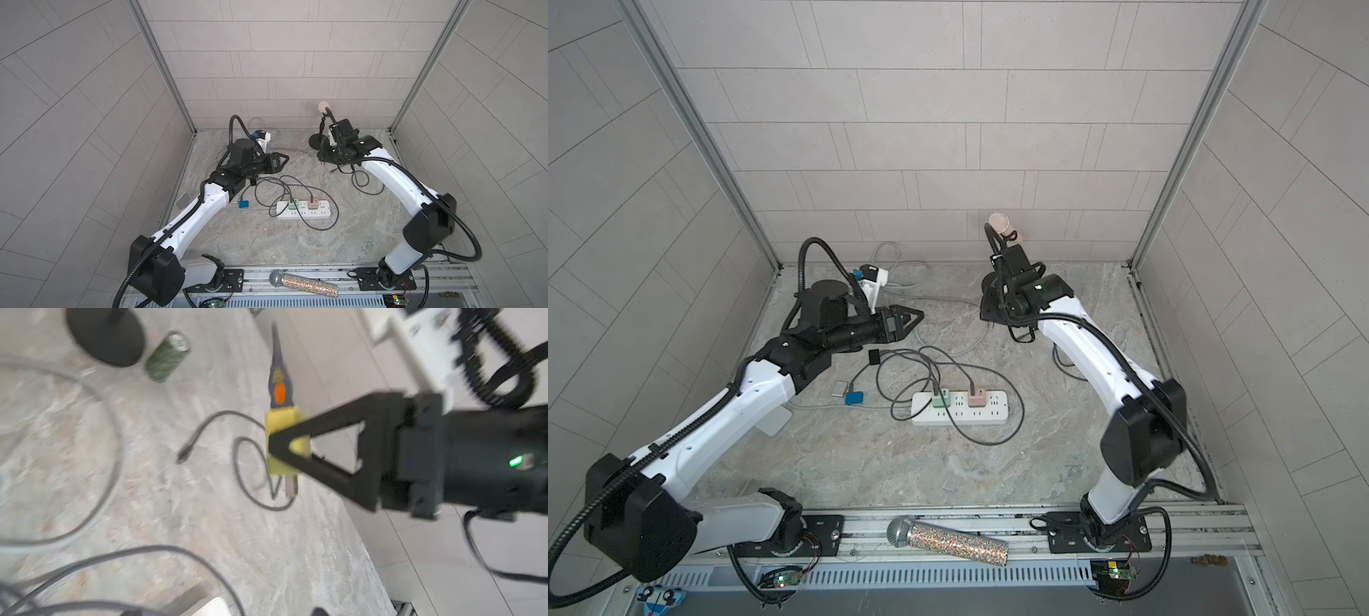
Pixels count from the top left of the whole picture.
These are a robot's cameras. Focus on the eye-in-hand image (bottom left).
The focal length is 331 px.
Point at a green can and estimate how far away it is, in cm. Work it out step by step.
Pixel: (167, 356)
Edge pixels: (150, 377), (185, 335)
Size in the image = √((185 − 150)² + (377 − 335)²) = 55 px
Real size ≈ 7.5 cm
Distance = focal length × real size / size in the image = 331 × 7.5 / 55 = 45.1 cm
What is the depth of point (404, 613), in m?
0.667
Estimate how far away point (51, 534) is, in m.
0.318
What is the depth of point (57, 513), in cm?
33.0
